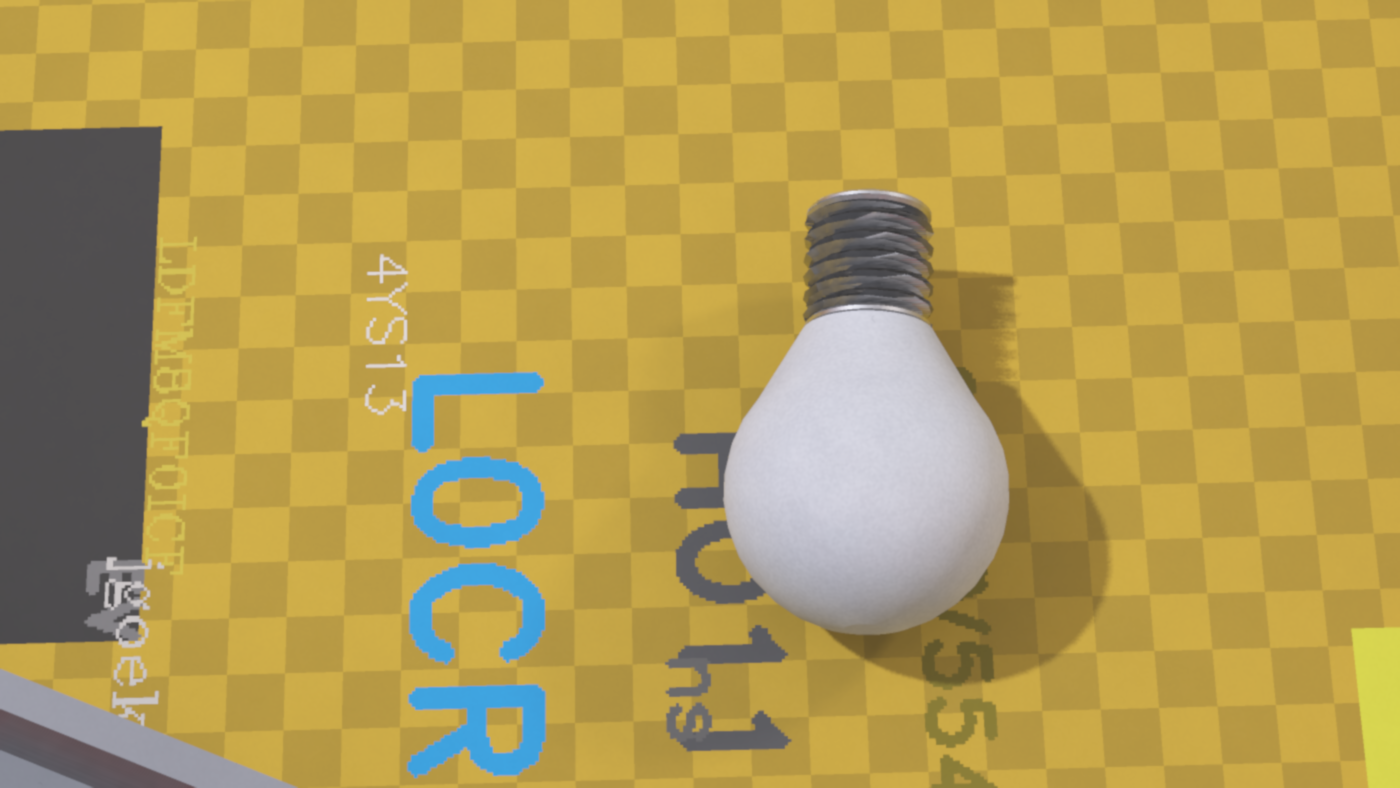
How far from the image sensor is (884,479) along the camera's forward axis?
483 millimetres

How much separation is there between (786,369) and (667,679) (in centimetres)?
6.8

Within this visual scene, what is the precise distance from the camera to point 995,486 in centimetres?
49.5

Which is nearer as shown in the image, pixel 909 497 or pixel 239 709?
pixel 909 497

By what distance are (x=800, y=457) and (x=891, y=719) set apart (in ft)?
0.218

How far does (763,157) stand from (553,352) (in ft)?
0.204

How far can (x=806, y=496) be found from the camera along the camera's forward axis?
0.485m

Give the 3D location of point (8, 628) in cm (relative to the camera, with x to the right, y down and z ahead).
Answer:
(-13.8, 4.7, 53.1)

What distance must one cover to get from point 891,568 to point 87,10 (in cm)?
22.3

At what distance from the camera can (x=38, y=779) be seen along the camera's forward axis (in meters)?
0.518

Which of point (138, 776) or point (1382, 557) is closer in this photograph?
point (138, 776)

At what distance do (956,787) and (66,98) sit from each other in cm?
23.9

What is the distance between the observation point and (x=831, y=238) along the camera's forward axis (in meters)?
0.518

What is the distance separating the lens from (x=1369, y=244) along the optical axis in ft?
1.821

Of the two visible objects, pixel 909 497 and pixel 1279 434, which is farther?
pixel 1279 434

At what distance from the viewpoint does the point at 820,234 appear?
1.717 feet

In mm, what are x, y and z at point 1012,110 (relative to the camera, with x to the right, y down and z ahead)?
(67, -61, 566)

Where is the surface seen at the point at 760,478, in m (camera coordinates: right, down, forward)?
(0.011, 0.016, 0.492)

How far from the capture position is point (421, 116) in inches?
22.32

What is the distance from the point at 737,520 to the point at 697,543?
3.7 cm

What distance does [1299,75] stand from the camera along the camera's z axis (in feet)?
1.864
